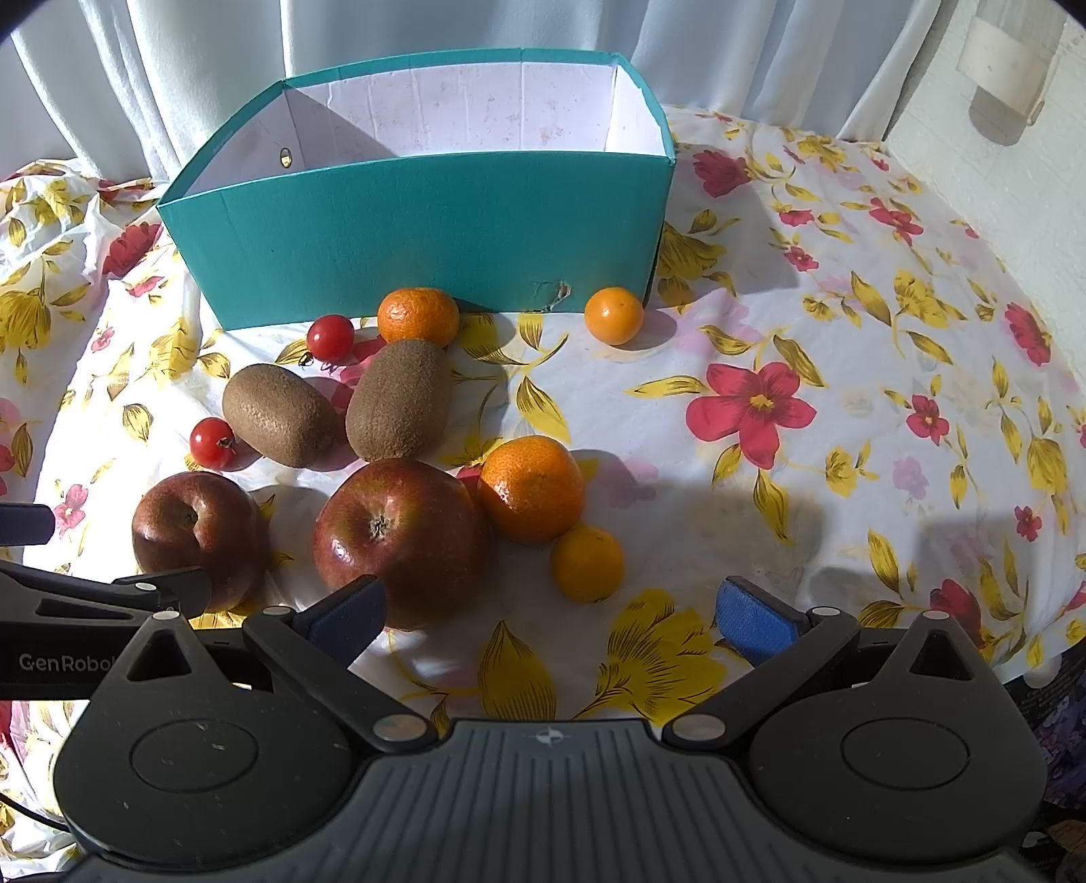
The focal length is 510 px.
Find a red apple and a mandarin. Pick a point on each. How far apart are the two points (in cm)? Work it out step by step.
Red apple: at (401, 522), depth: about 17.0 cm
Mandarin: at (612, 311), depth: about 26.4 cm
Gap across the image: about 13.3 cm
Depth gap = 26.4 - 17.0 = 9.4 cm
Distance = sqrt(gap across the image^2 + depth gap^2) = sqrt(13.3^2 + 9.4^2) = 16.3 cm
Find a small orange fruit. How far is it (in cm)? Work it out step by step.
Position in the image: (529, 492)
Edges: (502, 444), (561, 533)
Span in the image = sqrt((561 - 502)^2 + (533 - 444)^2) = 107 px
Actual span: about 4.4 cm
Depth = focal length * actual span / span in the image = 510 * 4.4 / 107 = 21.0 cm
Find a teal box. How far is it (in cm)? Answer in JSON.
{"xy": [507, 179], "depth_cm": 21.1}
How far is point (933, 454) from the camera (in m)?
0.26
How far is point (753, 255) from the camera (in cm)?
33.4
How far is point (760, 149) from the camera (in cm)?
43.1
